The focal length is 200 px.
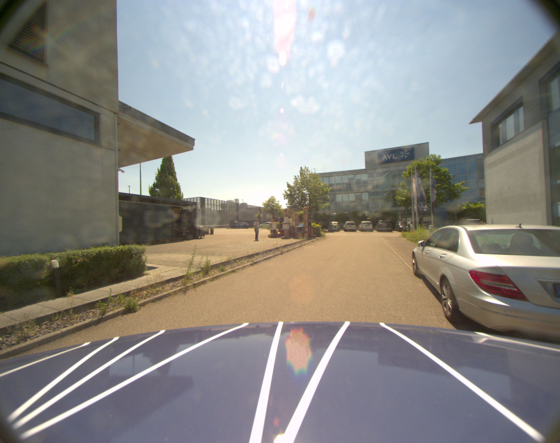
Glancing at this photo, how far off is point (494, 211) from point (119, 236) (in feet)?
69.2

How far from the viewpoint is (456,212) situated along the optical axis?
28656mm

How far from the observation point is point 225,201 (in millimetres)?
65237

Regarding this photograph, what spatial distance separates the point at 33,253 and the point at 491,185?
22594 millimetres

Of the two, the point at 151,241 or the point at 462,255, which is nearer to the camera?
the point at 462,255

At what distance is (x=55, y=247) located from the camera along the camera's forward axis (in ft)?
15.4

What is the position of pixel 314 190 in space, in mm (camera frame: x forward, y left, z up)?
(28840, -4956, 4874)

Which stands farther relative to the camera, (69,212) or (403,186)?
(403,186)

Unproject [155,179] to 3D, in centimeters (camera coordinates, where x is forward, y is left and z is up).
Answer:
(2102, 1348, 468)

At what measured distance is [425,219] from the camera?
37.2 m

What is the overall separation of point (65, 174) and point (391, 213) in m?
36.1

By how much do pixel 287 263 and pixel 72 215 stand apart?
6.76m

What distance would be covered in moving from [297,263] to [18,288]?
722 cm

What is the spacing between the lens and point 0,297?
128 inches

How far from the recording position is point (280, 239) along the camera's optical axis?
17.9 meters

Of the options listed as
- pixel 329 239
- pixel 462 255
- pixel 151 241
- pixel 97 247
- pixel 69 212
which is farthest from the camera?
pixel 329 239

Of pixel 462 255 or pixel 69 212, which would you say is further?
pixel 69 212

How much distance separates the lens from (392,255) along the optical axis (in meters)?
9.67

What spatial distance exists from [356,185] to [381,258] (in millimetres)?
31813

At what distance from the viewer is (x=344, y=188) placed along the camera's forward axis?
39.3 metres

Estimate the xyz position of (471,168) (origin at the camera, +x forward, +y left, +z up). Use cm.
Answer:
(3121, -3021, 877)

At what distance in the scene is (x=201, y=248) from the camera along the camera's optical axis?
40.3 ft

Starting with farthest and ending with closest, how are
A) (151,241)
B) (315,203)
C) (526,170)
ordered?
(315,203)
(151,241)
(526,170)
